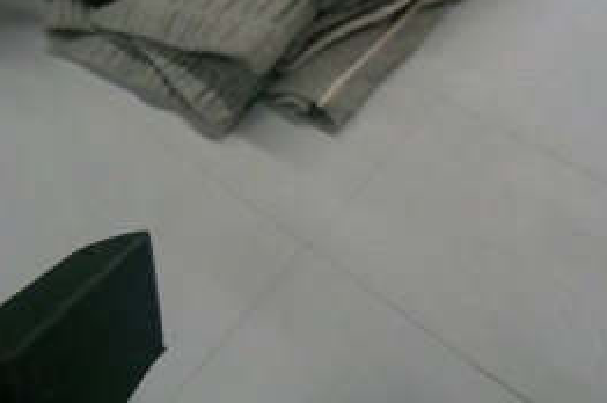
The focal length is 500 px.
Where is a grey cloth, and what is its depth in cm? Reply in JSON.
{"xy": [281, 19], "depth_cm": 19.9}
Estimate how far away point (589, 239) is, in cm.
18.9
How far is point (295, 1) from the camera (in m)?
0.201
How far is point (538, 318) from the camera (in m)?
0.177
